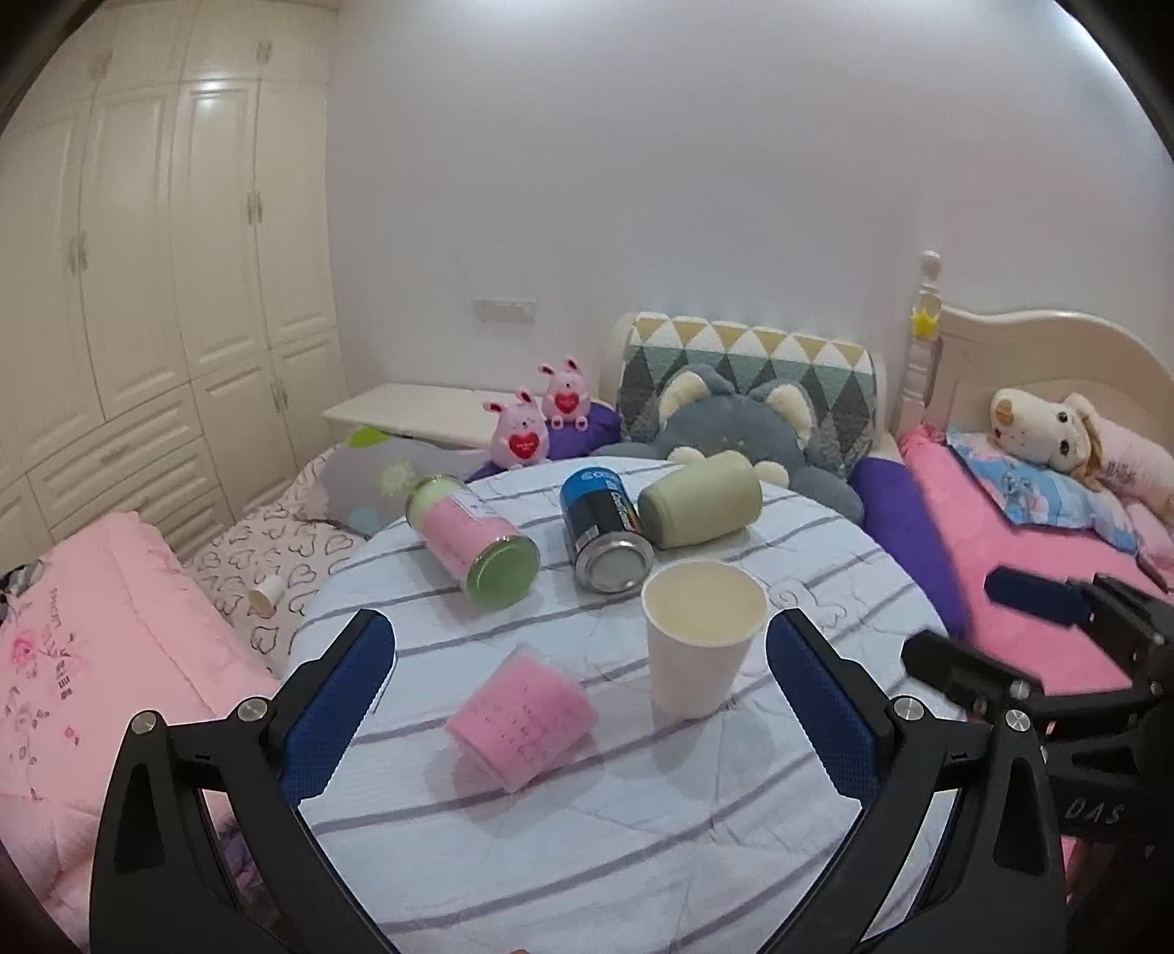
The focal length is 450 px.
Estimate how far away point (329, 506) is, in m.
1.183
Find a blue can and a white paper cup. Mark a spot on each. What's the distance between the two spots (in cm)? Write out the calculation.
Blue can: pixel (613, 558), depth ≈ 34.6 cm
White paper cup: pixel (703, 607), depth ≈ 26.9 cm
Difference in the image plane ≈ 5.5 cm
Depth difference = 34.6 - 26.9 = 7.7 cm
Distance = √(difference in the image plane² + depth difference²) = √(5.5² + 7.7²) = 9.5 cm
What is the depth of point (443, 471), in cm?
114.0
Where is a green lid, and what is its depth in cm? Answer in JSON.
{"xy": [503, 574], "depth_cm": 33.7}
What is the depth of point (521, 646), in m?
0.316
